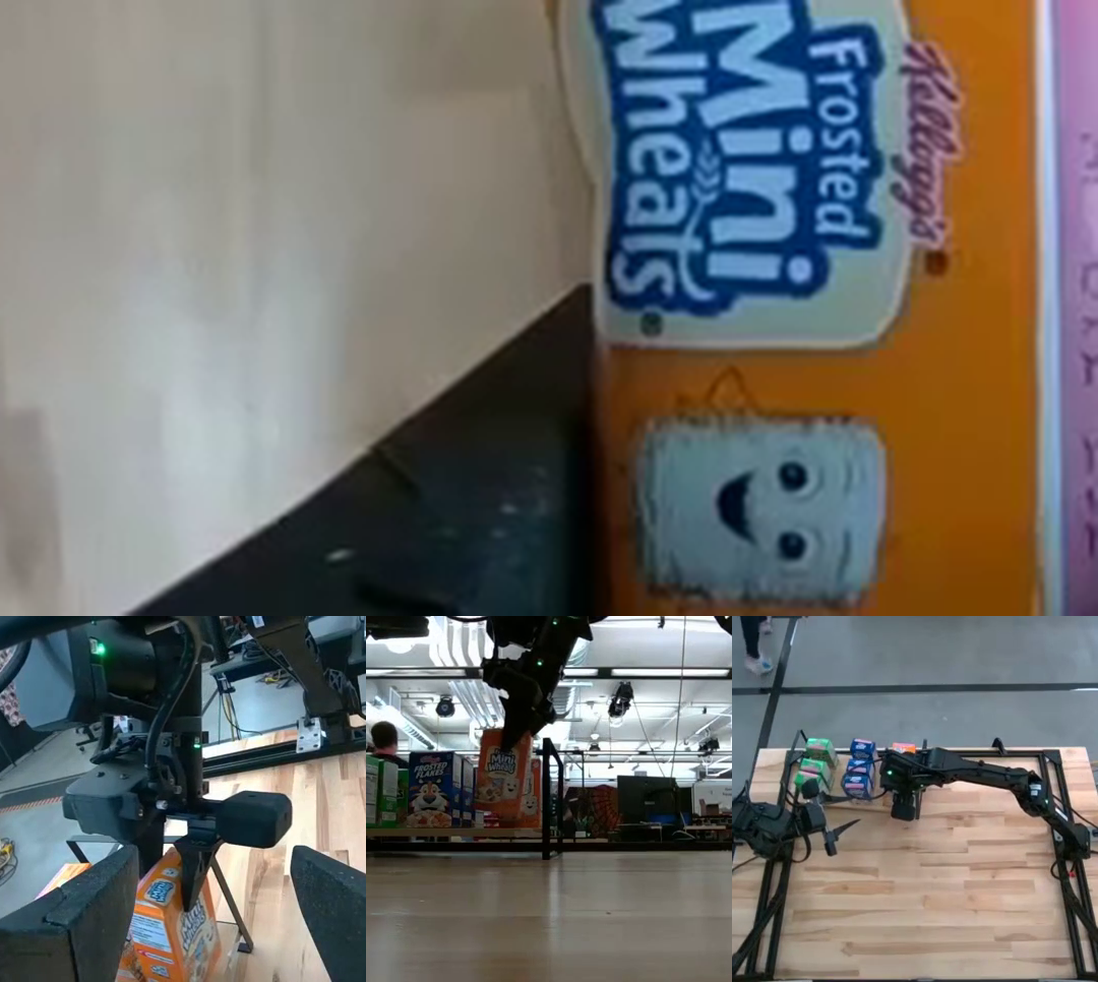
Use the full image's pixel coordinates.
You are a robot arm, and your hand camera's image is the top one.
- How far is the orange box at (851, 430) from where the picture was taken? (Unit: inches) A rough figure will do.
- 3 inches.
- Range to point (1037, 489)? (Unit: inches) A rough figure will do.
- 3 inches.
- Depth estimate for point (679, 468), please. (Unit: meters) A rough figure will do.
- 0.08 meters.
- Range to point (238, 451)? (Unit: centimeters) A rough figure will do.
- 27 centimeters.
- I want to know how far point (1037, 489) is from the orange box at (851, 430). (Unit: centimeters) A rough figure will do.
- 1 centimeter.
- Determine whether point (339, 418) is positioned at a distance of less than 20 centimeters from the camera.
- No.
